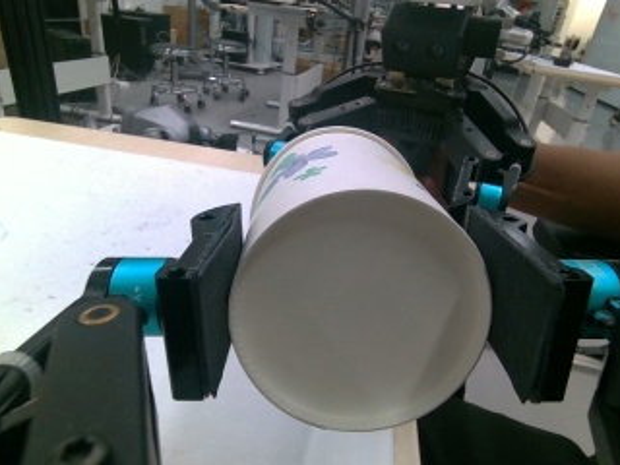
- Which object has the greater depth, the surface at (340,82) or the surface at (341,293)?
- The surface at (340,82)
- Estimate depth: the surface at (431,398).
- 8.7cm
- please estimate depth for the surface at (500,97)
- 22.3cm
